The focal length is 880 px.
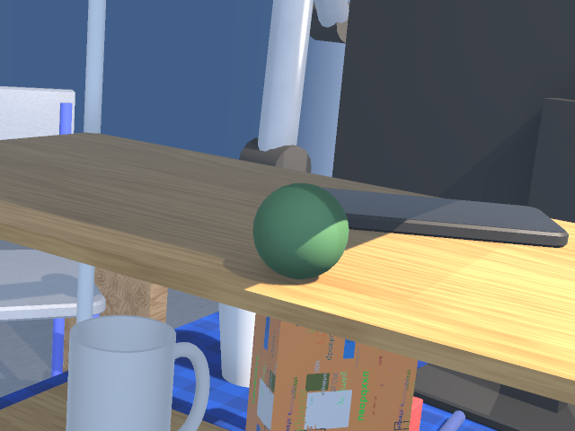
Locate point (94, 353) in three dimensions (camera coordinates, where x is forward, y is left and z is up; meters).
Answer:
(0.530, 0.116, -0.083)

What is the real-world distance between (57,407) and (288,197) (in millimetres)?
429

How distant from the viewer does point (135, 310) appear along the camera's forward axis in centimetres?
235.1

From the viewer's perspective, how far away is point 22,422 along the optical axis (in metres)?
0.669

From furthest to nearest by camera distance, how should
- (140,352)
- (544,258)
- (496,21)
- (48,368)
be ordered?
1. (48,368)
2. (496,21)
3. (140,352)
4. (544,258)

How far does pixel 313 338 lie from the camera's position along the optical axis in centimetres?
47.2

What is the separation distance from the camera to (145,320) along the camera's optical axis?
23.17 inches

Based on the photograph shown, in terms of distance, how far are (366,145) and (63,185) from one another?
444mm

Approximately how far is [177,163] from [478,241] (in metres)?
0.235

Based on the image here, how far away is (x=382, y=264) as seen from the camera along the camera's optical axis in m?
0.395

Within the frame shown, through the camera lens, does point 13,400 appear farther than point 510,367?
Yes

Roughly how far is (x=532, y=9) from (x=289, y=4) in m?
0.253

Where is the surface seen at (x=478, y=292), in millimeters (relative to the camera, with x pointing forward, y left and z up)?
(366, -80, -32)

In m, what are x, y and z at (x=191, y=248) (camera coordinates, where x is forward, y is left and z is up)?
(0.393, 0.043, -0.015)

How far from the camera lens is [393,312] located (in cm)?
33.1

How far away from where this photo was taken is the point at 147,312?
7.637ft

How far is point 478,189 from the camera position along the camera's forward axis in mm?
819

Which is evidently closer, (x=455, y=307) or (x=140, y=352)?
(x=455, y=307)

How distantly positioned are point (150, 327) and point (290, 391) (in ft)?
0.487

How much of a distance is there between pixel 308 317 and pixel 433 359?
0.050 m

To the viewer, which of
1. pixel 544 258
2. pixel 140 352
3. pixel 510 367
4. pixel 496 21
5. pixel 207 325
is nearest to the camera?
pixel 510 367

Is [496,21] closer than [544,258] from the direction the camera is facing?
No

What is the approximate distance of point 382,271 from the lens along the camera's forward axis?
1.259ft
